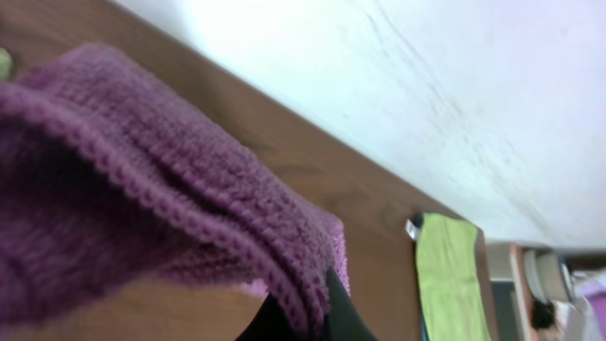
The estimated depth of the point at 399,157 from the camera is 59.4 cm.
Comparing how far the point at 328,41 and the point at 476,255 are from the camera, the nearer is the point at 328,41.
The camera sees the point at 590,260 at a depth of 122.2 cm.
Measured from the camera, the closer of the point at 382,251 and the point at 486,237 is the point at 382,251.
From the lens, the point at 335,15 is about 32.8 cm away.
